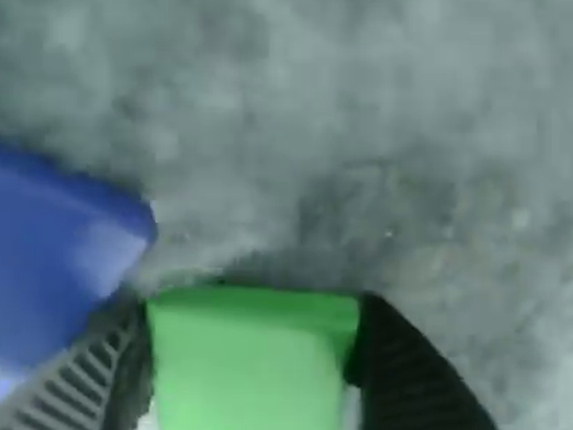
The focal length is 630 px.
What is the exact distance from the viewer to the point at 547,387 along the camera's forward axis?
156 mm

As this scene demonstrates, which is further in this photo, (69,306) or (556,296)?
(556,296)

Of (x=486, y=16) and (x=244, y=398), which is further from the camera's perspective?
(x=244, y=398)

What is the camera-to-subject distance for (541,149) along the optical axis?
0.11 m

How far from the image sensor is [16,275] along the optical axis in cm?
9.5

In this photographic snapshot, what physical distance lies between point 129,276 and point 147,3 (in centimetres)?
4.6

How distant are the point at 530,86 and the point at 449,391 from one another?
49 millimetres

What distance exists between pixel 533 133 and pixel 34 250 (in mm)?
82

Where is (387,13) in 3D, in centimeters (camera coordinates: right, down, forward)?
(1.4, -2.7, 9.0)

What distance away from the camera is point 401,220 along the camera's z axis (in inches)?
4.48

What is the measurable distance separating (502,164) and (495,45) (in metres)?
0.02

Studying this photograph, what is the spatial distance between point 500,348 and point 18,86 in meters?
0.11

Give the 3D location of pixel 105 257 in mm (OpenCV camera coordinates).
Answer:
(-28, 6, 95)

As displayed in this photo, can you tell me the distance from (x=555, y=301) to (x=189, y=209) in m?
0.08

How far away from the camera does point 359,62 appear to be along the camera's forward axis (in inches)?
3.68

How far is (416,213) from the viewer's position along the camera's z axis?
114mm

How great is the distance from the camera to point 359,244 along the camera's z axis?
11.5cm

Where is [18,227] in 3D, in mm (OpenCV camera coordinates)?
(-39, 2, 89)

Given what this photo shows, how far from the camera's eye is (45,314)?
3.98 inches

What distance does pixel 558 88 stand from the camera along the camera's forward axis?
10.5 cm

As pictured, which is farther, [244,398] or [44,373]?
[244,398]
